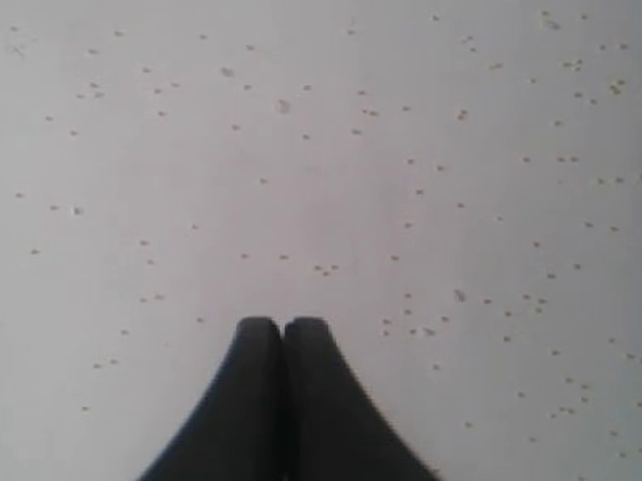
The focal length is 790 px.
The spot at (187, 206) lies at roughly 11.1 in from the camera.
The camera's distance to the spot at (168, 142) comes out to 10.9 in.
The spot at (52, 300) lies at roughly 11.1 in from the camera.
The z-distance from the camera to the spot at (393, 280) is 11.4 in.
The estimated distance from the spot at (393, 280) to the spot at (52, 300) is 4.8 in.
